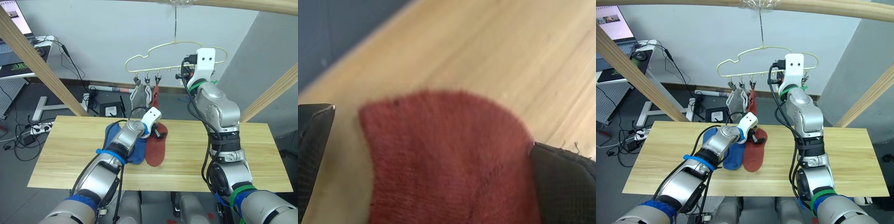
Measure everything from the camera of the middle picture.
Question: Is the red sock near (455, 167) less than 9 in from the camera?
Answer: yes

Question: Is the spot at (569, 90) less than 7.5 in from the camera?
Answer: yes

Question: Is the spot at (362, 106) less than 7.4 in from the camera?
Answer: yes

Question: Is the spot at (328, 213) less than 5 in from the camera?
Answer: yes

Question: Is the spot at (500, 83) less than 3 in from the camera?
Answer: no

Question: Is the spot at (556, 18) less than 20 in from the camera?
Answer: yes

